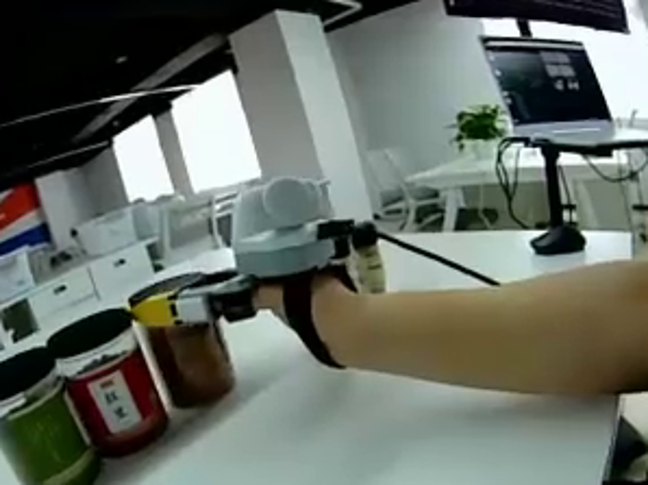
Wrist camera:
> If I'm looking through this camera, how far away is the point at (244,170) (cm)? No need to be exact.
563 cm.
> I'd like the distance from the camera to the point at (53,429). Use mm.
299 mm.
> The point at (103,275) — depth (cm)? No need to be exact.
244 cm.
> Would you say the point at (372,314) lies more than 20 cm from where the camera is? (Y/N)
Y.
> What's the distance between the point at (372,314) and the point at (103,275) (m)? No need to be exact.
2.46 m.
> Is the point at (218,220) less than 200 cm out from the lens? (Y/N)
N.
